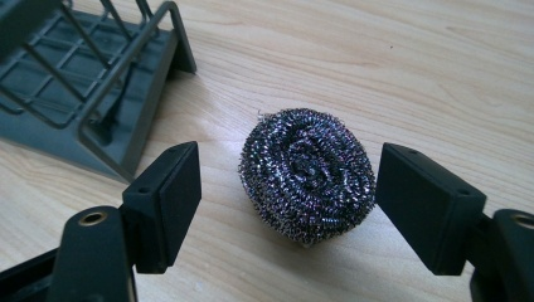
Prompt: Jaw opening for the scouring ball at pixel (306, 174)?
(1) 96 mm
(2) 61 mm
(3) 153 mm
Response: 2

